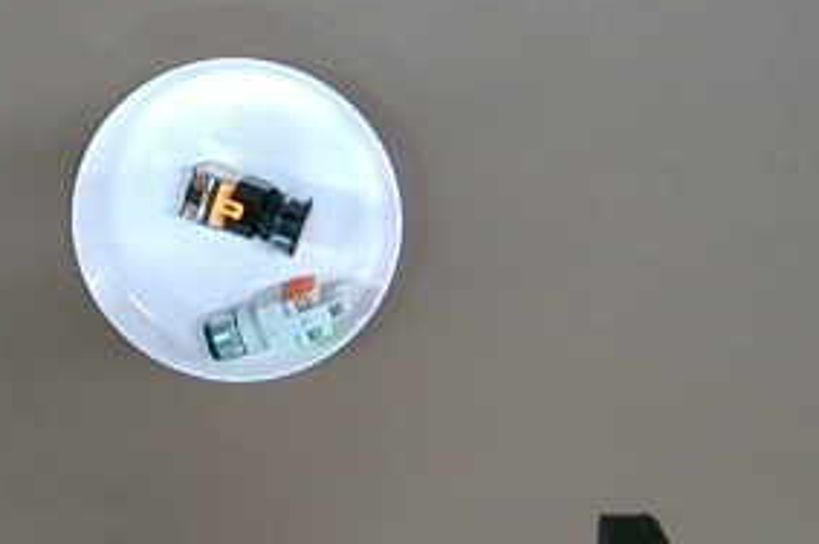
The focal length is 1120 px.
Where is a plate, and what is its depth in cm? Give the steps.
Pixel: (261, 120)
Opposite edges: (73, 219), (400, 219)
Size in pixels = 400 - 73 = 327 px
Real size ≈ 18.4 cm
Distance = focal length × real size / size in pixels = 1120 × 18.4 / 327 = 63.0 cm
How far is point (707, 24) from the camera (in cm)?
62.5
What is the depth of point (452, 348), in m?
0.653
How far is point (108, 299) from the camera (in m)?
0.634
